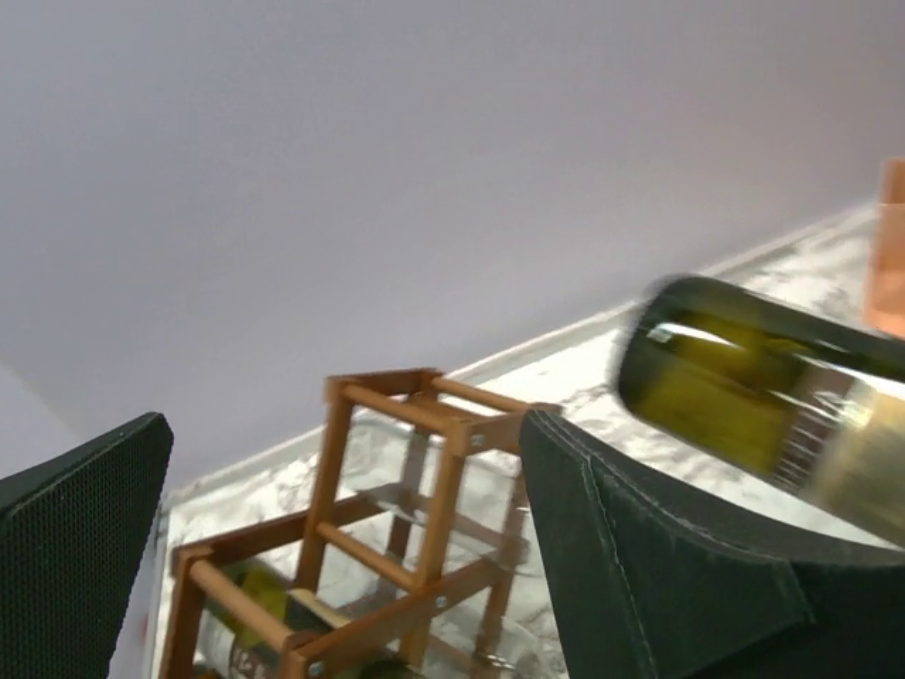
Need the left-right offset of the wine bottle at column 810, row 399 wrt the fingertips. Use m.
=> right by 0.165 m
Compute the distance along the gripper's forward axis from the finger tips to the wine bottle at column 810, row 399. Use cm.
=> 4.3 cm
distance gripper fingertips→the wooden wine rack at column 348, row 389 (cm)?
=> 29.4 cm
